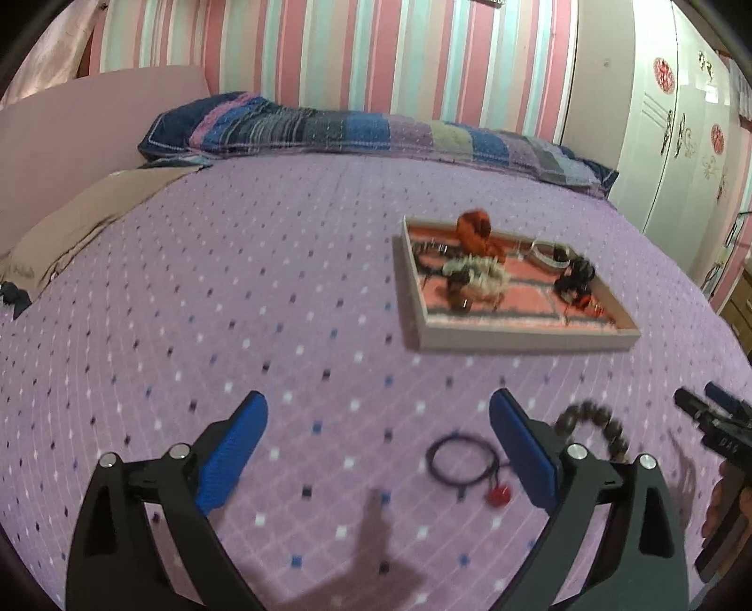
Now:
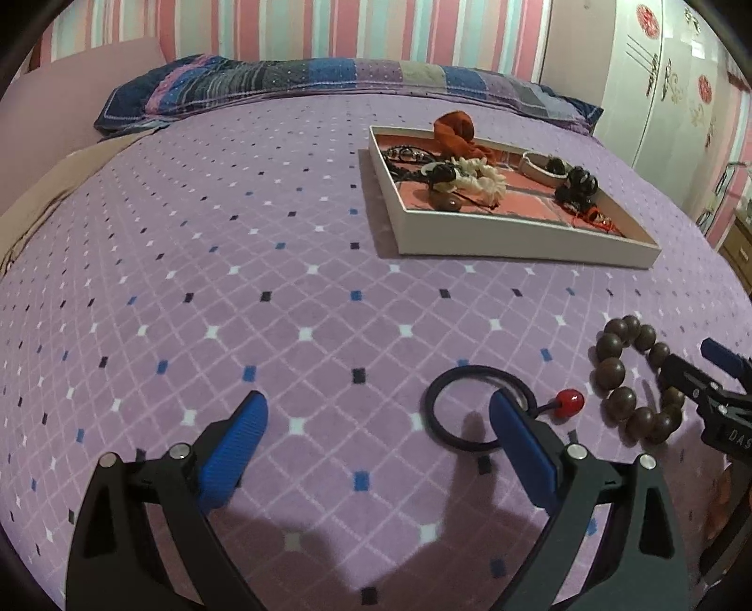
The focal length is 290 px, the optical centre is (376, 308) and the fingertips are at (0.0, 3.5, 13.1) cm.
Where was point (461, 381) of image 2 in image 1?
[453, 442]
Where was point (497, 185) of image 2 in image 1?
[502, 286]
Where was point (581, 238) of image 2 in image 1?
[563, 336]
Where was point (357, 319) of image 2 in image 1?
[389, 398]
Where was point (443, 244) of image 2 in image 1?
[453, 343]
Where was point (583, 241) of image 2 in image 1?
[566, 338]
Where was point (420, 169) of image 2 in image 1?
[442, 268]
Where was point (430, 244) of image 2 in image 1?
[443, 343]
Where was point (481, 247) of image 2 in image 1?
[482, 345]
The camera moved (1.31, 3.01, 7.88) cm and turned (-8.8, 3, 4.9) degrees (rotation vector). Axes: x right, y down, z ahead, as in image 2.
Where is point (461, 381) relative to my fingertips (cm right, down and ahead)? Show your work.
Match in image 1: (453, 442)
Lens distortion: too large to triangulate
Estimated depth ≈ 13.3 cm
Right of the camera ≈ 4.1 cm
Down from the camera ≈ 3.6 cm
From the fingertips = (right, down, depth) − fingertips = (4.1, 3.6, 13.3) − (0.0, 3.5, 13.1) = (4.1, 0.1, 0.2) cm
Between the fingers? maybe
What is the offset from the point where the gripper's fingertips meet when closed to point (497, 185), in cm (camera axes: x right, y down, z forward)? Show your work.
Match in image 1: (502, 286)
Lens distortion: too large to triangulate
Estimated depth ≈ 25.7 cm
Right of the camera ≈ 12.3 cm
Down from the camera ≈ -12.4 cm
From the fingertips = (right, down, depth) − fingertips = (12.3, -12.4, 25.7) − (0.0, 3.5, 13.1) = (12.3, -15.9, 12.6) cm
Between the fingers? no
